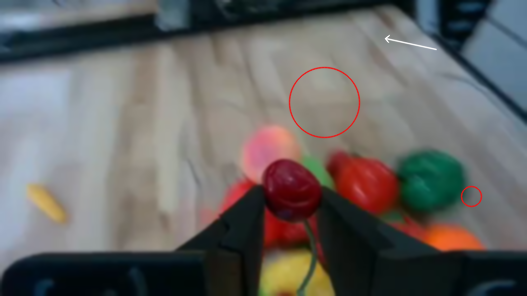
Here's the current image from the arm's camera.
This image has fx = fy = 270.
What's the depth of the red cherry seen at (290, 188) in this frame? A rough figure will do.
10 cm
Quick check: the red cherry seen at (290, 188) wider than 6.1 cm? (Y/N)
N
